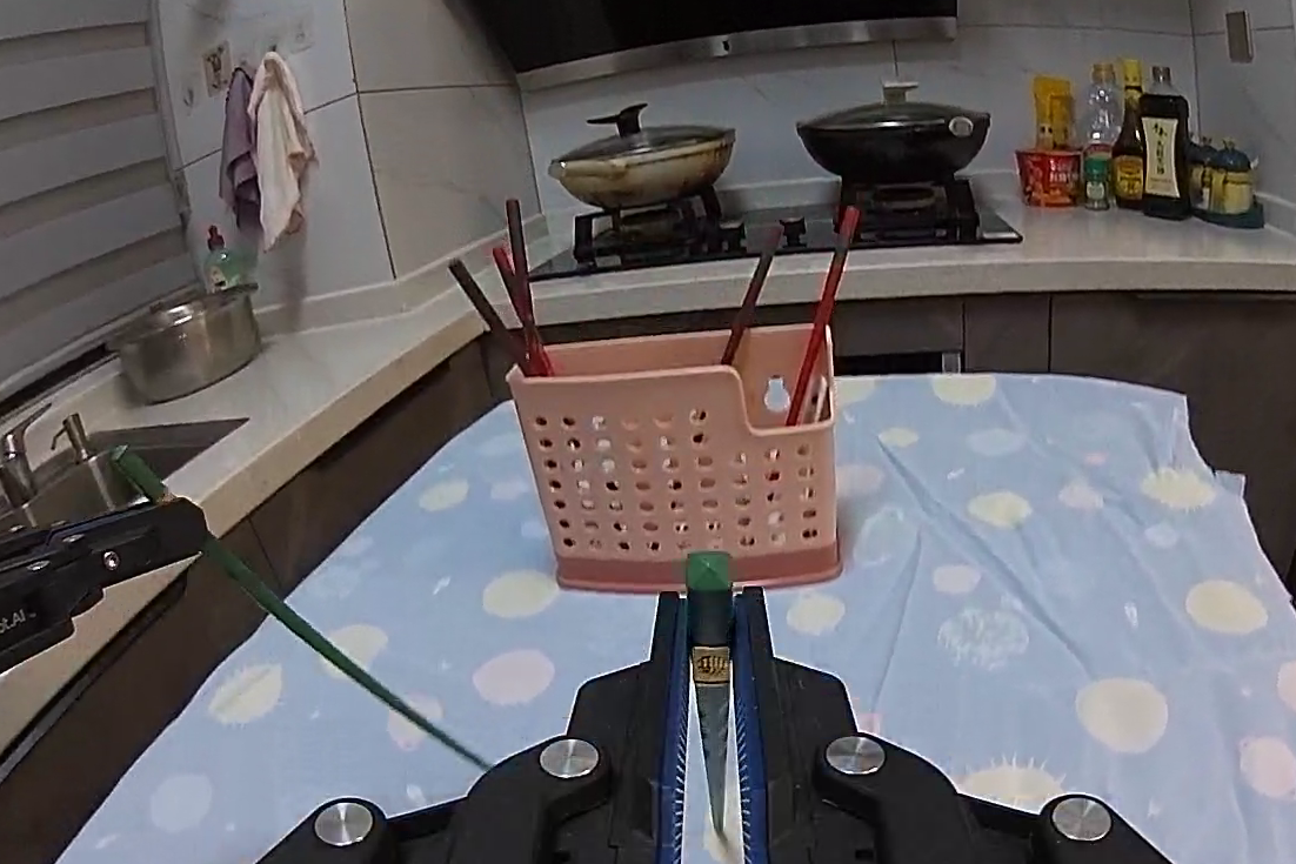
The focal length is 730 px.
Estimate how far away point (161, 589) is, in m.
0.472
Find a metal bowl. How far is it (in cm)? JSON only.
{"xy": [189, 343], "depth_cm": 85.8}
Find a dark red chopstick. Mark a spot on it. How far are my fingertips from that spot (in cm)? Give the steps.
Where the fingertips would meet: pixel (719, 638), depth: about 12.9 cm
Dark red chopstick: pixel (803, 381), depth: about 43.1 cm
Forward = object depth - fingertip depth = 43.1 - 12.9 = 30.2 cm
Right of the fingertips: about 5.2 cm
Down from the fingertips: about -7.0 cm
Straight-line distance = sqrt(forward^2 + right^2 + down^2) = sqrt(30.2^2 + 5.2^2 + (-7.0)^2) = 31.4 cm
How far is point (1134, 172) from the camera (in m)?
1.082
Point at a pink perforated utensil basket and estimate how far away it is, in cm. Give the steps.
Pixel: (660, 449)
Edges: (534, 469), (833, 452)
Apparent span = sqrt((833 - 534)^2 + (469 - 452)^2) = 299 px
Real span: about 17.8 cm
Depth = focal length * real span / apparent span = 730 * 17.8 / 299 = 43.5 cm
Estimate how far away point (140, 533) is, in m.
0.168
